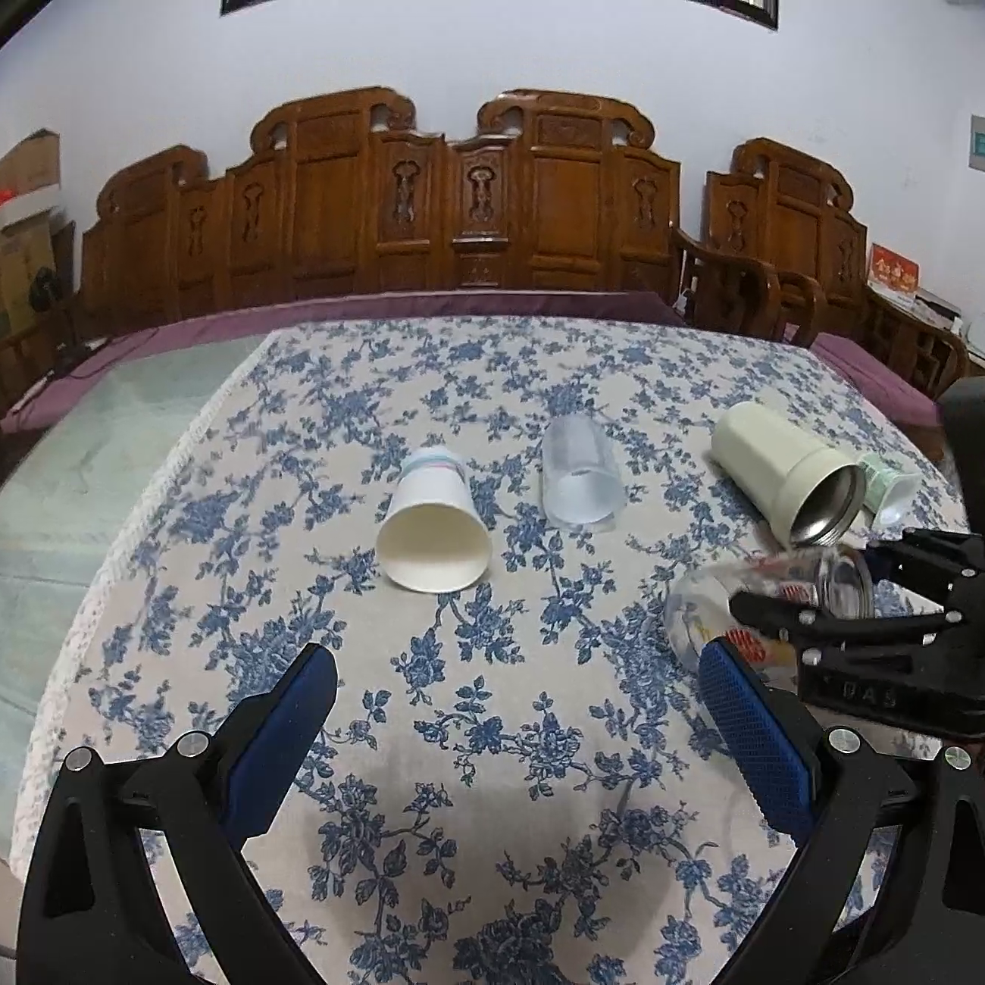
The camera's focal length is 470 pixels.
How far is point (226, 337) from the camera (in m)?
0.964
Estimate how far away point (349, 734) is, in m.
0.217
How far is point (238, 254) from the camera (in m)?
1.086
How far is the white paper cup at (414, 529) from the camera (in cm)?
28.4
